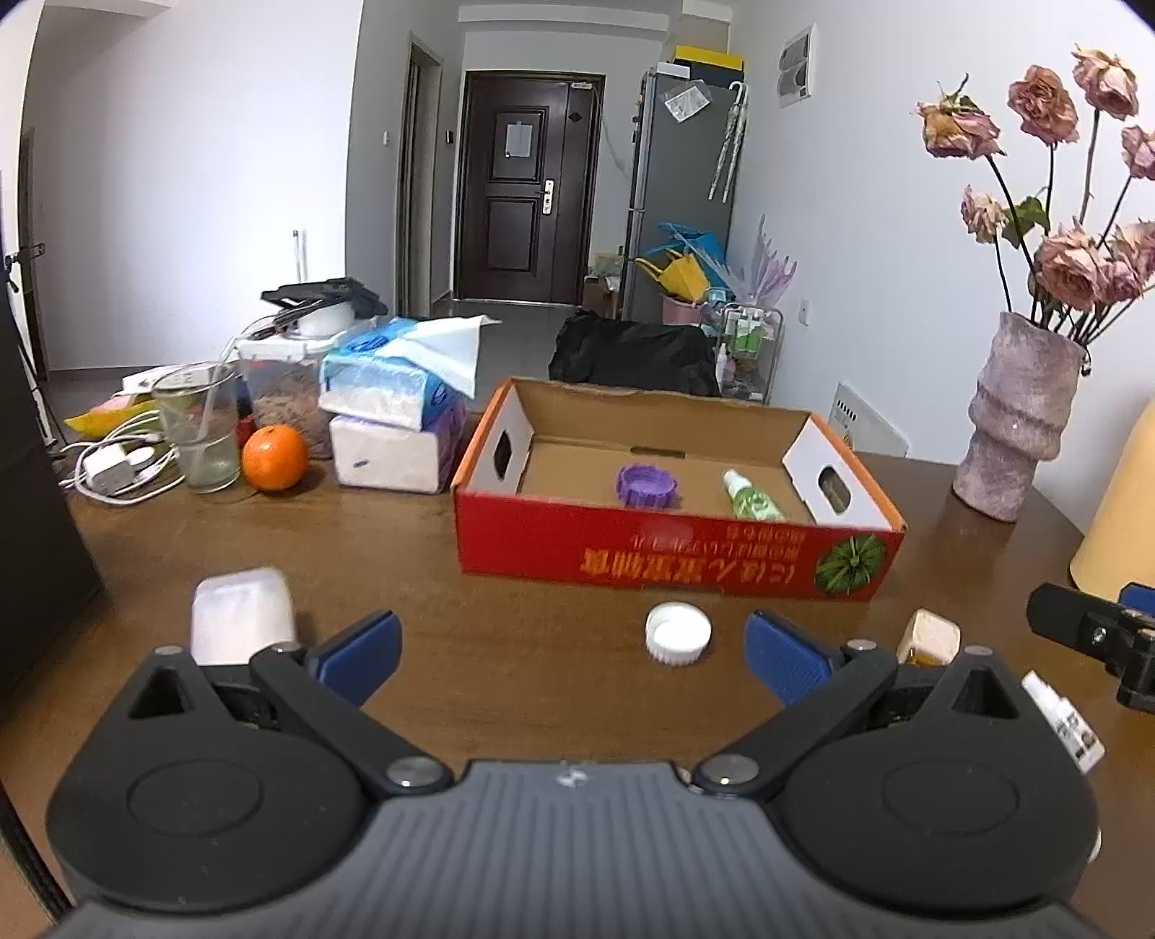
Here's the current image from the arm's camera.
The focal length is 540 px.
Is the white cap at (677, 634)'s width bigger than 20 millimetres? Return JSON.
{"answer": true}
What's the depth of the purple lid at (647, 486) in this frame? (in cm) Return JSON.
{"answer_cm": 47.8}
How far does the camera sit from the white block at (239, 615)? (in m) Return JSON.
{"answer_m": 0.262}
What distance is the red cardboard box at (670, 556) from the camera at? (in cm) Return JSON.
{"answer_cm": 36.1}
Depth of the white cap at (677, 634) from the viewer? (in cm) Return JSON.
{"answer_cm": 32.3}
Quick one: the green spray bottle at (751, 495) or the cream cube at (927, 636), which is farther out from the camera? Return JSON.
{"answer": "green spray bottle"}
